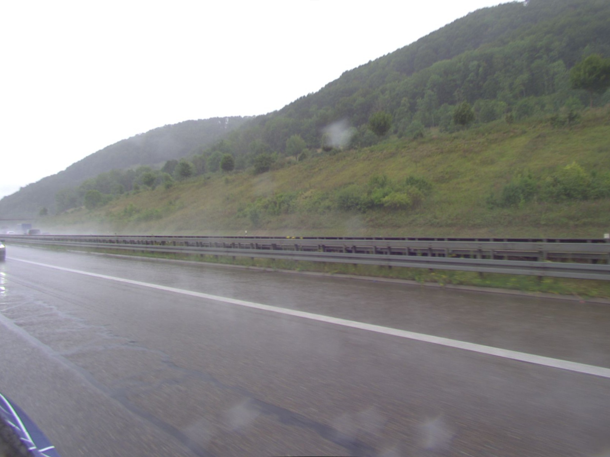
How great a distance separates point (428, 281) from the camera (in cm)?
1019

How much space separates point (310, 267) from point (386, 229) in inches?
985

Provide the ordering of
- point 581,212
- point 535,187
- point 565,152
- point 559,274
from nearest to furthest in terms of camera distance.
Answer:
point 559,274
point 581,212
point 535,187
point 565,152

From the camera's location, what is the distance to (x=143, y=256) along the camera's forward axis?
22.9m

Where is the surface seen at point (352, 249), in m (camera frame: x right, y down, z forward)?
(1.54, 0.65, 12.26)

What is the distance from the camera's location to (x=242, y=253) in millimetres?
15625

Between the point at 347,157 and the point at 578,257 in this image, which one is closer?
the point at 578,257

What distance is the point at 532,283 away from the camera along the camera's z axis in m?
8.51

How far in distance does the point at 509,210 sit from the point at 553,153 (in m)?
13.6

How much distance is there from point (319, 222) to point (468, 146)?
24.1 meters

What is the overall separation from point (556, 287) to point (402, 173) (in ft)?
148

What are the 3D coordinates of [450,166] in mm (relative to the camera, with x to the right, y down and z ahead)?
(18162, -7552, 46695)

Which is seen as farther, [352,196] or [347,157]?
[347,157]

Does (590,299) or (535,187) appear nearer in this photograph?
(590,299)

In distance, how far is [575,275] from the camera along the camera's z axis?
7887 mm

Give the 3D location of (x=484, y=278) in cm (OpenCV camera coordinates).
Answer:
(457, 124, 953)

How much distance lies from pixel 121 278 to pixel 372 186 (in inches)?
1423

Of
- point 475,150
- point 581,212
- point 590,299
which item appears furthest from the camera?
point 475,150

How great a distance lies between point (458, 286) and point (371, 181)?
4426 centimetres

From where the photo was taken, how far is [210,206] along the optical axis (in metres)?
78.1

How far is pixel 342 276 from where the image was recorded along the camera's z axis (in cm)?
1217

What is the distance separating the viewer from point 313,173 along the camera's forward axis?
70.7m

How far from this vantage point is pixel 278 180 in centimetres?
7703
